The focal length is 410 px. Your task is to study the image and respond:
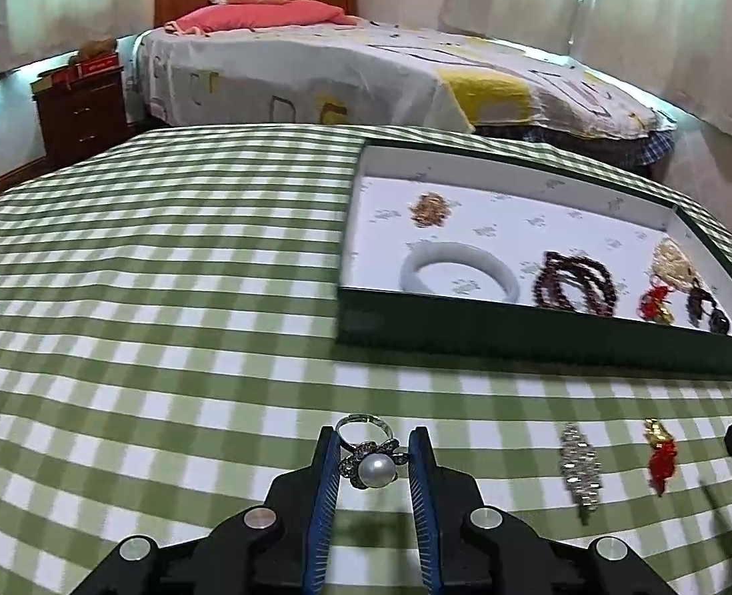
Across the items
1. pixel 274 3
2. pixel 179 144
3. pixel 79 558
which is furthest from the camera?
pixel 274 3

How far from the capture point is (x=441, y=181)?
13.74 inches

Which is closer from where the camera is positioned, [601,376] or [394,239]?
[601,376]

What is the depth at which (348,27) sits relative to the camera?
160.5 centimetres

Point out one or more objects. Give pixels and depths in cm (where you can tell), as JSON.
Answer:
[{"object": "rhinestone brooch", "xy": [578, 467], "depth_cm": 14.6}, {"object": "dark nightstand", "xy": [81, 115], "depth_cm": 145.7}, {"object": "pearl ring", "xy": [372, 467]}, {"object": "dark bead bracelet", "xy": [575, 282]}, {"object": "bed", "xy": [375, 75], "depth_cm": 59.0}, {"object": "green tray", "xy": [541, 343], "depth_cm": 18.7}]

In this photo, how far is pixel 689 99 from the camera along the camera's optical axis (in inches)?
44.03

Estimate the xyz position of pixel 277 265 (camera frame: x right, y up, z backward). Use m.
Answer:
(-0.053, 0.020, -0.242)

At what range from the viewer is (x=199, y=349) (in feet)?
0.613

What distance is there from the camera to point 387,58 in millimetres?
570

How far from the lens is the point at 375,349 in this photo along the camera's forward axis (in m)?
0.196

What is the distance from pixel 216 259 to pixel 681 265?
0.364 metres

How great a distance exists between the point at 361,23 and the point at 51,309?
244.2 centimetres

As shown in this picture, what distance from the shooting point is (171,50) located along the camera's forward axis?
1.270 metres

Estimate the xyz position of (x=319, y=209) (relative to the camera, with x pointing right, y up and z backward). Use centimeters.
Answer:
(-3.4, 6.6, -30.0)

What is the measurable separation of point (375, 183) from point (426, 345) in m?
0.188

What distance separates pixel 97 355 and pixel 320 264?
138mm

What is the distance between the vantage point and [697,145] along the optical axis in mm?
1200

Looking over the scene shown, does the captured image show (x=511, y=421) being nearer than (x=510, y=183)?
Yes
